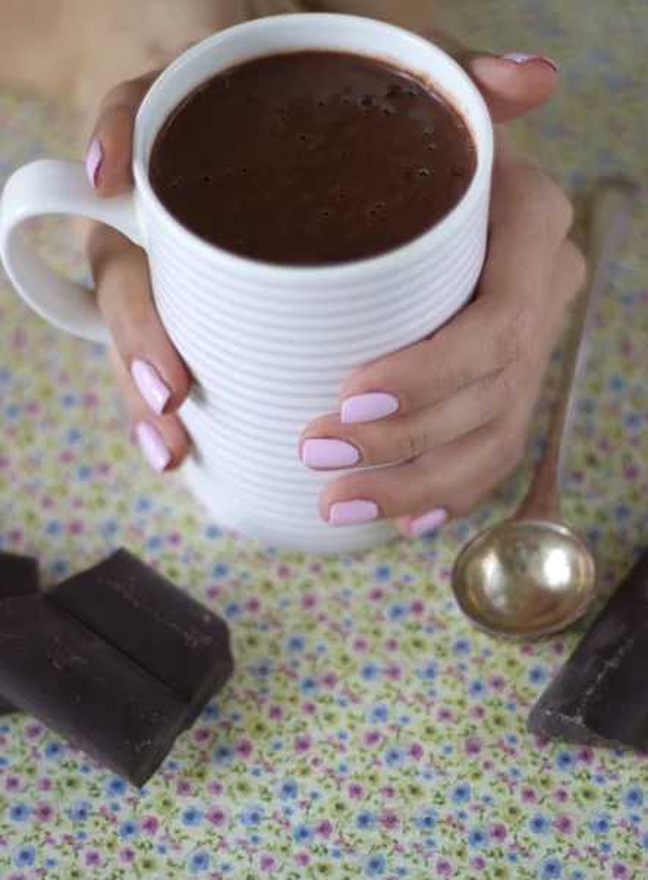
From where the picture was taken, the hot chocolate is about 398 millimetres away.
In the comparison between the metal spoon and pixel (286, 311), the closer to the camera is pixel (286, 311).
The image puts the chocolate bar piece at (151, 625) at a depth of 438 millimetres.
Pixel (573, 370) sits 491 millimetres from the camera.
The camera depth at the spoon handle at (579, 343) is 497 millimetres.
